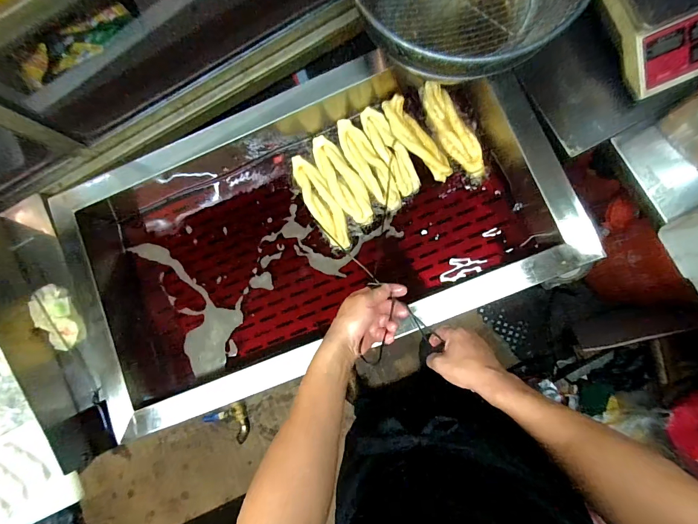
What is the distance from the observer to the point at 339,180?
76.7 cm

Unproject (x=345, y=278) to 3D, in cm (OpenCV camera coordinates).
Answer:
(-0.7, 3.7, 77.0)

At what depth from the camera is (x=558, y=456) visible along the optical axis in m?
0.379

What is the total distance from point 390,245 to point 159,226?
53.0 centimetres

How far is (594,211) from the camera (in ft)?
2.674

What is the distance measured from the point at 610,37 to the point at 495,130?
0.781 ft

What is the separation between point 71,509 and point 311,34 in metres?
2.062

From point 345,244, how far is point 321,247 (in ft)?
0.176

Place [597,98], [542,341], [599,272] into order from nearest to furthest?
[597,98]
[599,272]
[542,341]

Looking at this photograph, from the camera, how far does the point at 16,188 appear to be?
786 mm

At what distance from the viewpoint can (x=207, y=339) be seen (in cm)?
76.8

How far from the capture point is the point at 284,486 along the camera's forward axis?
34.9cm

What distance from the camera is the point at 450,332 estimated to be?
0.523 m

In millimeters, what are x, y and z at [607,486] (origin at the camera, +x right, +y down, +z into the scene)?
(254, 221, 342)

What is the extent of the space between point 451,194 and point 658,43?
40.2 centimetres

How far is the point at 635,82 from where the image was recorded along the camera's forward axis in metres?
0.606

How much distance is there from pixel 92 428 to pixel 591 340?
53.48 inches

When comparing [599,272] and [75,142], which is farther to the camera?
[599,272]

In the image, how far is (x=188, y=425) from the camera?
1.507 metres

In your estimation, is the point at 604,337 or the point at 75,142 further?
the point at 604,337

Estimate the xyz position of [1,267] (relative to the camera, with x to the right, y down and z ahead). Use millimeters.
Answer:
(-697, 10, 696)

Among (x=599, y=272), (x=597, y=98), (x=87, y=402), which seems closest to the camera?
(x=597, y=98)

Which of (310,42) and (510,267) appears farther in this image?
(310,42)
